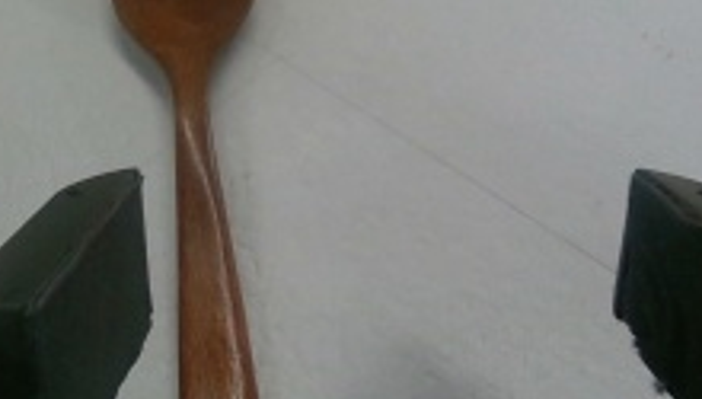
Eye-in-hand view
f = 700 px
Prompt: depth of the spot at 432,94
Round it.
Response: 19 centimetres

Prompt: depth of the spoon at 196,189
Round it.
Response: 16 centimetres

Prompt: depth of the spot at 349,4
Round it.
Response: 21 centimetres

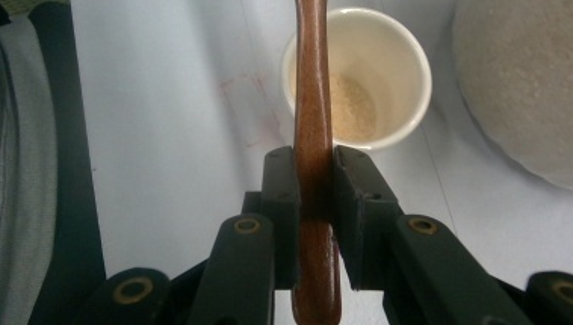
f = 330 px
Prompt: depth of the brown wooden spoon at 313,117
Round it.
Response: 9 centimetres

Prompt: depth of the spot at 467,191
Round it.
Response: 20 centimetres

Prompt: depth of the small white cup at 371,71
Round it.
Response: 17 centimetres

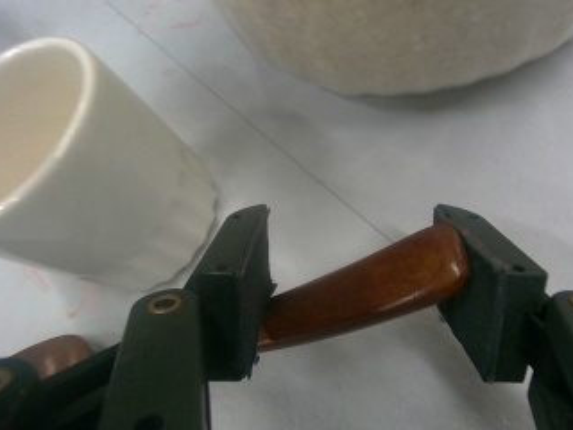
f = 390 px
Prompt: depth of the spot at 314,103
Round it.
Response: 16 centimetres

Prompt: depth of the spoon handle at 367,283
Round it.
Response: 8 centimetres

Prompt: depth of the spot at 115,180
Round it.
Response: 11 centimetres

